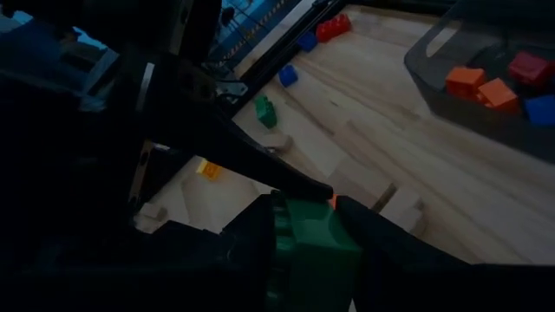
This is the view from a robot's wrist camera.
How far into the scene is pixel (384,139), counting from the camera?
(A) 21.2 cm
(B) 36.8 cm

B

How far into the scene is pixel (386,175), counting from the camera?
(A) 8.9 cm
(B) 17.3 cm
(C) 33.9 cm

C

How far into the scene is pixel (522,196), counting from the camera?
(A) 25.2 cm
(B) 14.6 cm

A

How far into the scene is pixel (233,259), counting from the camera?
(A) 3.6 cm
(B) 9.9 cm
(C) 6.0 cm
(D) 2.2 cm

C

